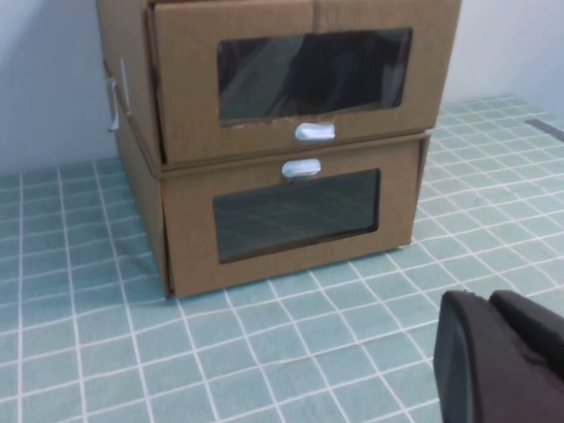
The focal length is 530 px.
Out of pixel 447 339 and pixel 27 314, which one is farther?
pixel 27 314

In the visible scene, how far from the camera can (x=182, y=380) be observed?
0.440 metres

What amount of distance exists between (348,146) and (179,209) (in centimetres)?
16.6

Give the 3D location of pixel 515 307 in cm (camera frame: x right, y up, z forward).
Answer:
(4.7, -1.8, 10.6)

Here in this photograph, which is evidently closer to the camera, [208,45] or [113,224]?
[208,45]

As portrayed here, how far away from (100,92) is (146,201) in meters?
0.261

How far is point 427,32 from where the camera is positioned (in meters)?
0.462

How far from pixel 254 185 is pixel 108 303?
0.180 m

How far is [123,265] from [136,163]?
0.351ft

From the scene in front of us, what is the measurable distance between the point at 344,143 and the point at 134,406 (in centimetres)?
28.7

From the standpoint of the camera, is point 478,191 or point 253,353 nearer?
point 253,353

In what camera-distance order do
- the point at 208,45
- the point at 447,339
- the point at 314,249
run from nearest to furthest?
the point at 447,339
the point at 208,45
the point at 314,249

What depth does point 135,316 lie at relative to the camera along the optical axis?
49.7cm

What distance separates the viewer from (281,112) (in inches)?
17.69

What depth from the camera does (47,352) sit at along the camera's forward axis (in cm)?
45.9

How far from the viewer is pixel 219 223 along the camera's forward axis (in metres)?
0.488

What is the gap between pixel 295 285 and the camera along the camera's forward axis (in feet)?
1.775

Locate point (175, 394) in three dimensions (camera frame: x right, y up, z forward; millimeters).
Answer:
(-80, -140, 428)

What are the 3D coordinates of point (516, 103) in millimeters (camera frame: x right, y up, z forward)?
(440, 211, 985)

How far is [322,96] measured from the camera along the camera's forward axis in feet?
1.500

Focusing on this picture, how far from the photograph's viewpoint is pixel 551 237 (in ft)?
2.070

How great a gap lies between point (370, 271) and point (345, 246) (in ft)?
0.123

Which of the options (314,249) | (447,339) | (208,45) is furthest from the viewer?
(314,249)
